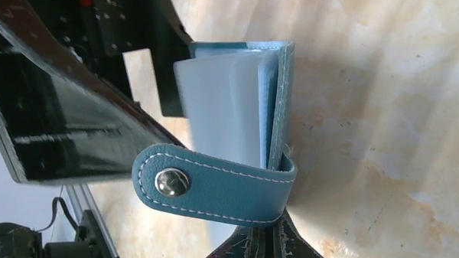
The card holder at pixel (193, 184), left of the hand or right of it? Left
